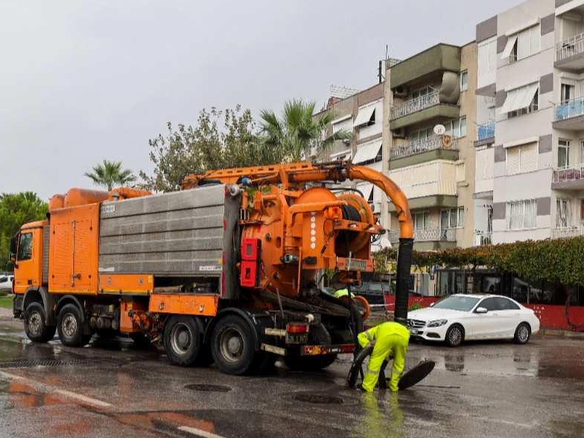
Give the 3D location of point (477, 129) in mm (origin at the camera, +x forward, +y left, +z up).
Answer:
(40966, -9372, 4547)

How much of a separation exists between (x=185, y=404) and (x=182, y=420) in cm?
112

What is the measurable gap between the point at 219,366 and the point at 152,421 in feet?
16.1

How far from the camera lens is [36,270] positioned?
1779cm

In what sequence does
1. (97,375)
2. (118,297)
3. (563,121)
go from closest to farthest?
(97,375) → (118,297) → (563,121)

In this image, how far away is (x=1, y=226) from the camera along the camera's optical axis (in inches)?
2066

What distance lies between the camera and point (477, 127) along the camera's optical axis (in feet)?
136

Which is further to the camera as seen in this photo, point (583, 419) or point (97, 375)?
point (97, 375)

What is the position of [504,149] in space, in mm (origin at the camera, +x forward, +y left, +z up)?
(38493, -10058, 3303)

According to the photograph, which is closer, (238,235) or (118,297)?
(238,235)

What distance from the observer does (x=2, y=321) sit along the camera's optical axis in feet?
89.1

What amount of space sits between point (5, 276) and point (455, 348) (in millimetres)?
46672

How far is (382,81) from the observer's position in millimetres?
50278

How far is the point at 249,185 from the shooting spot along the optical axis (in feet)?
44.4

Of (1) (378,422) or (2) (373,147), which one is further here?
(2) (373,147)

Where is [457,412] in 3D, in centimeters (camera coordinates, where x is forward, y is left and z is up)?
(998, -206, -242)

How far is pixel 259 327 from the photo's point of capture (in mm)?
12645

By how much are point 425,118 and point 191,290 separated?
32.3 m

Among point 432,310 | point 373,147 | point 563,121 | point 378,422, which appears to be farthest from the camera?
point 373,147

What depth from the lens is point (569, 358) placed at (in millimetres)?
19033

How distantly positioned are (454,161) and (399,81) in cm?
644

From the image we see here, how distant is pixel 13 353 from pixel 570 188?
26925 mm

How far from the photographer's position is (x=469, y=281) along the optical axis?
100.0 ft
